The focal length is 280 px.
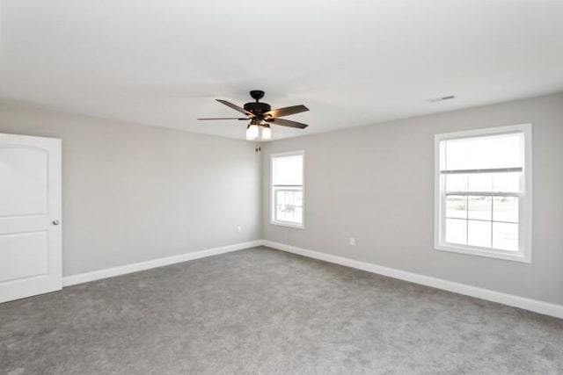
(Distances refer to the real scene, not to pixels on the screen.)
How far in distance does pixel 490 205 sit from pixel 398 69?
7.70ft

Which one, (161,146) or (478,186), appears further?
(161,146)

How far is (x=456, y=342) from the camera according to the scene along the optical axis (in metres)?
2.63

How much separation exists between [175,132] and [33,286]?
3.06 metres

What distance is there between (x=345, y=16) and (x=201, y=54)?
1.17 metres

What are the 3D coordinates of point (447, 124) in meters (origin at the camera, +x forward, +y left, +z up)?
(3.92, -2.31, 0.88)

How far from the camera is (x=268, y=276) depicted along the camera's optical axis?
14.7 feet

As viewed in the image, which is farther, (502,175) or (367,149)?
(367,149)

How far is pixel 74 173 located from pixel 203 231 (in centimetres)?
238

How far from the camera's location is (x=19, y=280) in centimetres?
359

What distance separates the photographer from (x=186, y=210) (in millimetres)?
5375

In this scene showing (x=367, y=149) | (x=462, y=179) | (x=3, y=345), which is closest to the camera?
(x=3, y=345)

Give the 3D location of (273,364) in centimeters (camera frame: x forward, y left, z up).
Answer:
(229, 7, -145)

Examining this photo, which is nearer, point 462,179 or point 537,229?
point 537,229

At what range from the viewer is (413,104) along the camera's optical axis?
3.64m

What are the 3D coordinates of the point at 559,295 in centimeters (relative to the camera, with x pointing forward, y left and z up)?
(312, -310, -120)

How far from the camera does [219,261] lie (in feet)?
17.4

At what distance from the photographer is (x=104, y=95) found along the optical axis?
329cm

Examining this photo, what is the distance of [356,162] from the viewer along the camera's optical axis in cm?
495

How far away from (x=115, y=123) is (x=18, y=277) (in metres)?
2.47

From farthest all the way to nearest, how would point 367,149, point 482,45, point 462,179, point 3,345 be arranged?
point 367,149
point 462,179
point 3,345
point 482,45

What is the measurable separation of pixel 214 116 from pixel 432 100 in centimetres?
299

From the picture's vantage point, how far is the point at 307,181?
18.9 feet
